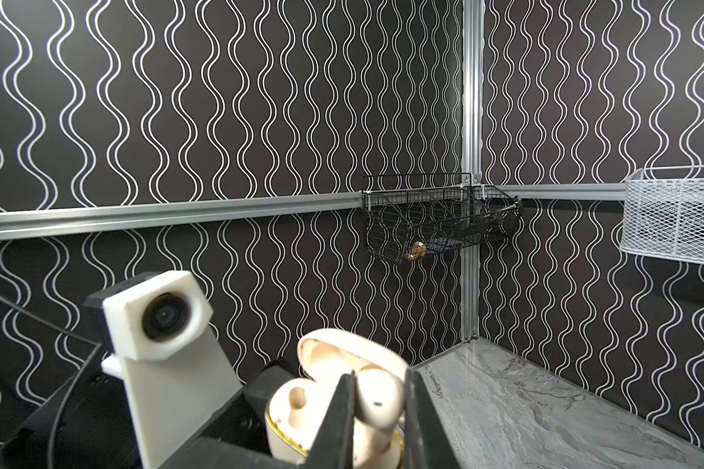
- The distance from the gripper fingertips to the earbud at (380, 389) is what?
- About 0.2in.
